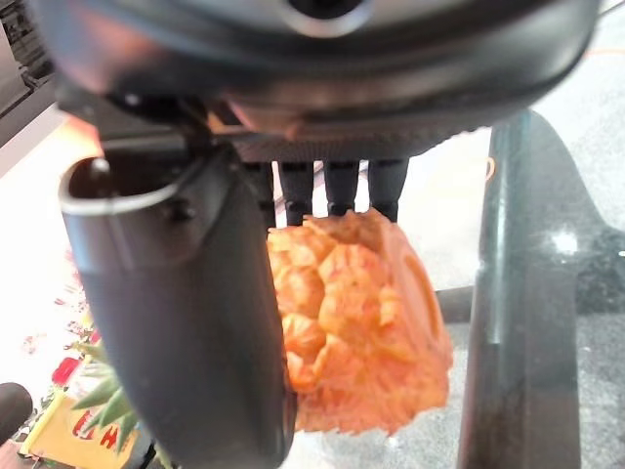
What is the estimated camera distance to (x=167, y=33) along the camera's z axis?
0.133 ft

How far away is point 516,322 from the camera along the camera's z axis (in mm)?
168

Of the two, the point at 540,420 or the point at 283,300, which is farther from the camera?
the point at 540,420

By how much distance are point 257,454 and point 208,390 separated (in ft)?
0.093

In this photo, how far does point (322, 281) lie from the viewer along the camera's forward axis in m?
0.102

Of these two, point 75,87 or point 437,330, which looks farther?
point 437,330

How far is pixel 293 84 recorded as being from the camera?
0.045m

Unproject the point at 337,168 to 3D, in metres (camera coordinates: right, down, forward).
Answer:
(0.010, -0.030, 0.117)

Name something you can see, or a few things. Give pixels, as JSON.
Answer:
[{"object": "pineapple", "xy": [362, 323]}]

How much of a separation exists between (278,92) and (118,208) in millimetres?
29

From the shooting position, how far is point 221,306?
5.0cm

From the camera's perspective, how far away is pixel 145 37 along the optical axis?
1.60 inches

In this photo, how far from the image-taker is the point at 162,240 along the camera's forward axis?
4.2 cm

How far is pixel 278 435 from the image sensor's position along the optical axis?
0.074 meters

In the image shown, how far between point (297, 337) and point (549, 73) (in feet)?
0.273

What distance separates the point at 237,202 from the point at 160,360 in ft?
0.097

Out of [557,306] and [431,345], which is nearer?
[431,345]

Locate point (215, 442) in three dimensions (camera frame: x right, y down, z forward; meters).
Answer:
(-0.021, 0.043, 0.064)
